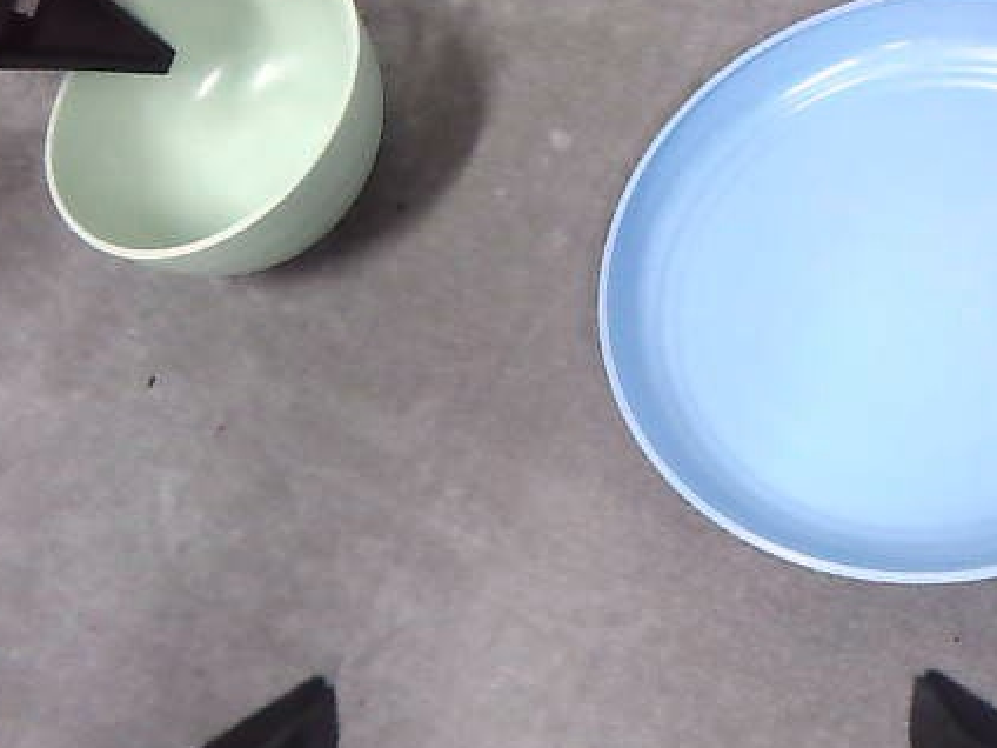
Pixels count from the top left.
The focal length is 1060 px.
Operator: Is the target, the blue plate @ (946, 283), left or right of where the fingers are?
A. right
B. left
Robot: A
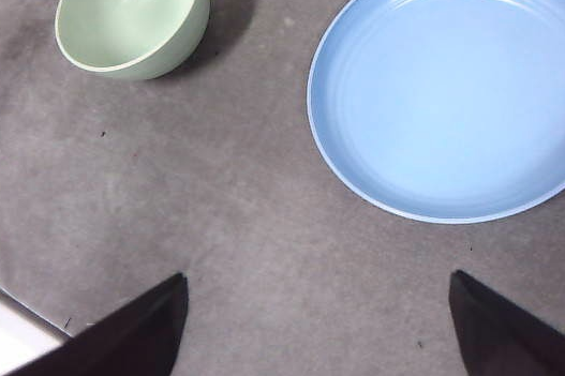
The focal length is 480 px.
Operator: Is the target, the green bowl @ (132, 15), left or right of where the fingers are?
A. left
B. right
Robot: A
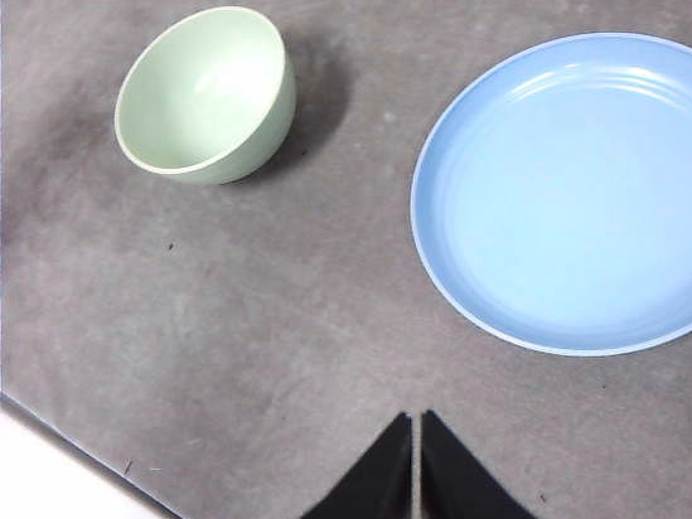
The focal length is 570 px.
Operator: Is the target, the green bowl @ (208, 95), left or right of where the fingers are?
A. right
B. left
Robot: B
